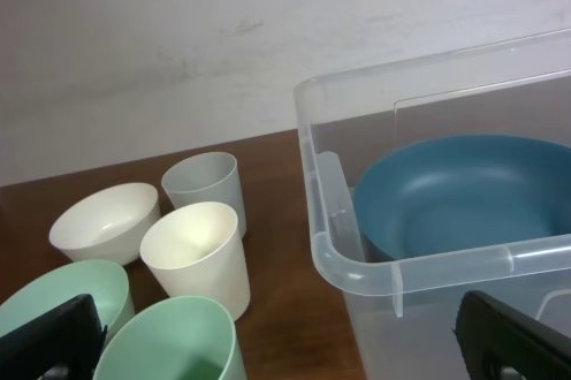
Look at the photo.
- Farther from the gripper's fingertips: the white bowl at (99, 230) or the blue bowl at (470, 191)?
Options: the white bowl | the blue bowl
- the white bowl
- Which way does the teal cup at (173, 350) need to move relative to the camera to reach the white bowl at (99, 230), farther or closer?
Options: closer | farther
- farther
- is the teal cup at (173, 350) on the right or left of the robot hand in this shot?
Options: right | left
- left
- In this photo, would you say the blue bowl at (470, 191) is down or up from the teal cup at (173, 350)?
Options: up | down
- up
